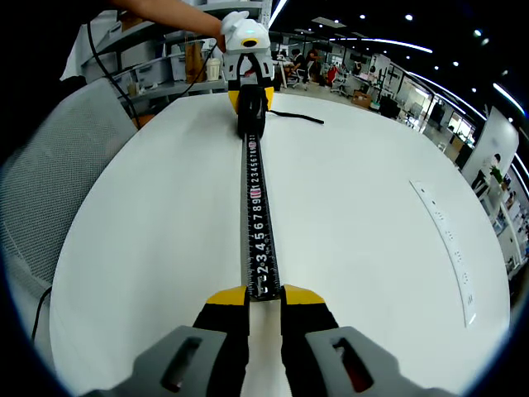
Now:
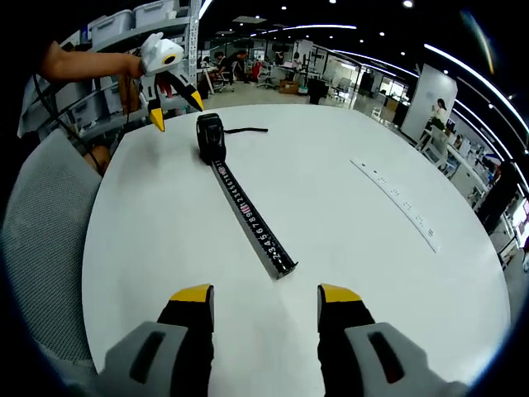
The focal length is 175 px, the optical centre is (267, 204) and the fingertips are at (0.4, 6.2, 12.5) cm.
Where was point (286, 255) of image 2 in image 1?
[275, 273]
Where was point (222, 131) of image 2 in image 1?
[267, 104]
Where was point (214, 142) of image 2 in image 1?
[251, 111]
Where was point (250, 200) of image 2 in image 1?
[265, 184]
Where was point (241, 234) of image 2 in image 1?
[236, 223]
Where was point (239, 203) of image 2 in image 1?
[251, 184]
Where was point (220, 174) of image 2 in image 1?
[248, 148]
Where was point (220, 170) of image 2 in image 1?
[250, 145]
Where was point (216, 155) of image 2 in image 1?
[252, 129]
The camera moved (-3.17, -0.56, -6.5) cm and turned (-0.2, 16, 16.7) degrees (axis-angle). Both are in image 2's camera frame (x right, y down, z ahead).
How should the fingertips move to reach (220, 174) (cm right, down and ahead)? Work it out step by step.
In image 1: (248, 148)
Lens distortion: small
With the camera's turn undone = (248, 148) rotated by (0.2, -16, -16.7) degrees = (179, 158)
Shift in x = 179 - 220 = -41 px
Pixels from centre = 179 - 267 = -88 px
Depth = (focal length * move right - pixels from centre * move ahead) / shift = (175 * (-3.17) - (-88) * (-6.5)) / (-41) = (-554.75 - 572) / (-41) = -1126.75 / (-41) = 27.5 cm
Right of the camera ~ -7.7 cm
Down from the camera ~ -5.0 cm
From the fingertips = (right, down, depth) - fingertips = (-7.7, -5.0, 27.5) - (0.4, 6.2, 12.5) = (-8.1, -11.2, 15.0) cm
Between the fingers? no
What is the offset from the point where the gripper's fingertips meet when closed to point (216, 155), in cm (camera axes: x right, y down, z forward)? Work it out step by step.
In image 1: (252, 129)
Lens distortion: small
With the camera's turn undone = (252, 129) rotated by (0.2, -16, -16.7) degrees = (177, 137)
Shift in x = 177 - 216 = -39 px
Pixels from centre = 177 - 267 = -90 px
Depth = (focal length * move right - pixels from centre * move ahead) / shift = (175 * (-3.17) - (-90) * (-6.5)) / (-39) = (-554.75 - 585) / (-39) = -1139.75 / (-39) = 29.2 cm
Right of the camera ~ -9.0 cm
Down from the camera ~ -8.6 cm
From the fingertips = (right, down, depth) - fingertips = (-9.0, -8.6, 29.2) - (0.4, 6.2, 12.5) = (-9.4, -14.8, 16.7) cm
Between the fingers? no
